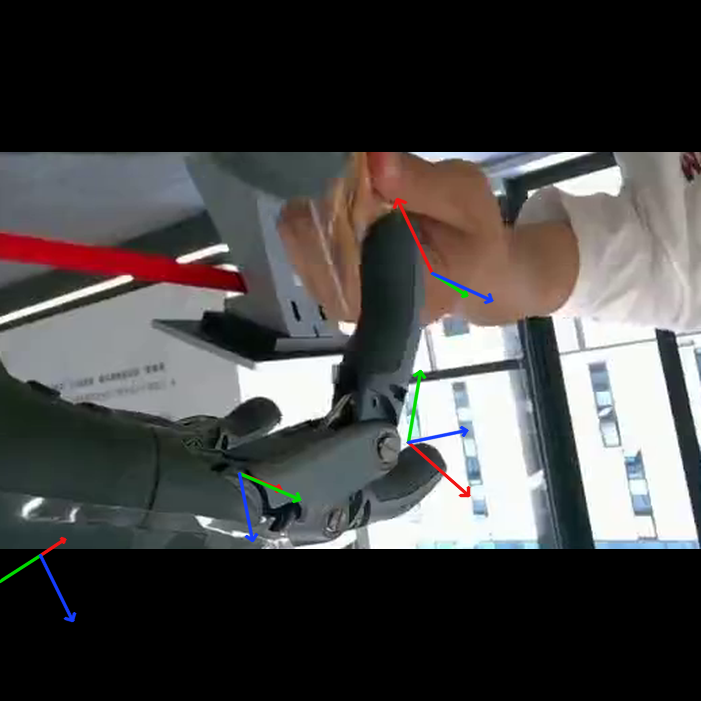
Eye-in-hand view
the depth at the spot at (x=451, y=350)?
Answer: 3.7 m.
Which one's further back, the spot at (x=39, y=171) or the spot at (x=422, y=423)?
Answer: The spot at (x=422, y=423).
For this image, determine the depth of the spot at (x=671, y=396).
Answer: 3.0 m.
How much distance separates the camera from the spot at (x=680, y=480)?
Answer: 3.0 m.
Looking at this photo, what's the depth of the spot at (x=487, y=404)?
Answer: 3.5 m.
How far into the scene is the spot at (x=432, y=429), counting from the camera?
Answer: 3.6 m.
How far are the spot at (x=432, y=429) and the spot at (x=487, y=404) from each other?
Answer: 0.4 m.
